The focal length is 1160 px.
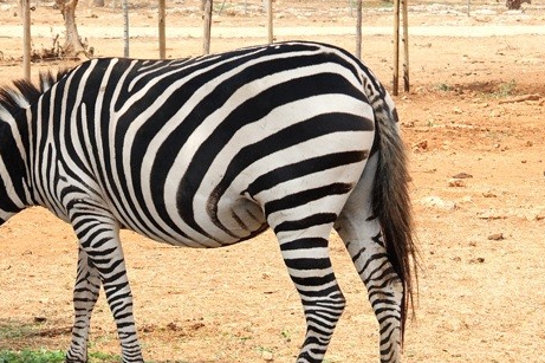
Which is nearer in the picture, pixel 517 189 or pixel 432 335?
pixel 432 335

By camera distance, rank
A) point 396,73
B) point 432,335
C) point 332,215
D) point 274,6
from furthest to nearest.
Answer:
point 274,6 > point 396,73 > point 432,335 > point 332,215

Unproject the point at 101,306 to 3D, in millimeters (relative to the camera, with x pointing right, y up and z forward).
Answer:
(-1151, -843, 7734)

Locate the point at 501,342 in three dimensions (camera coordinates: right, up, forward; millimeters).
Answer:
(1322, -929, 6788)

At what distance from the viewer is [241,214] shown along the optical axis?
17.7 ft

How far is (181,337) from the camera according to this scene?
22.7ft

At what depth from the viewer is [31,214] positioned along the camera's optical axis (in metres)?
10.5

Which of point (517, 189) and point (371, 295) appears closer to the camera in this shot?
point (371, 295)

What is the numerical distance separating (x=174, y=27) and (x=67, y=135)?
2532cm

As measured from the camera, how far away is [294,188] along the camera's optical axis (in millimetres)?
5153

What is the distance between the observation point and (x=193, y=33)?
28054mm

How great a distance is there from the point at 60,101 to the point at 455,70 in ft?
52.5

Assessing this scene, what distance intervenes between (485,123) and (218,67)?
393 inches

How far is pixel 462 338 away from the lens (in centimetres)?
686

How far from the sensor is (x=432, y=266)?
333 inches

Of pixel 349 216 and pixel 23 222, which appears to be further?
pixel 23 222

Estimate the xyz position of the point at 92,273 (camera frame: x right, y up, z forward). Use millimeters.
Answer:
(-943, -485, 6038)

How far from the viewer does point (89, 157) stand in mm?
5619

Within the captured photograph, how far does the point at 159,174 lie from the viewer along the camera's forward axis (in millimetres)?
5469

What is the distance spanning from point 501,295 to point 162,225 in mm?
3033

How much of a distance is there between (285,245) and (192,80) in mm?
931

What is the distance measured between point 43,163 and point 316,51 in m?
1.46

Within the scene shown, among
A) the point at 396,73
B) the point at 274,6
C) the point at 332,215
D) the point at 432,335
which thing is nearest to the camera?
the point at 332,215
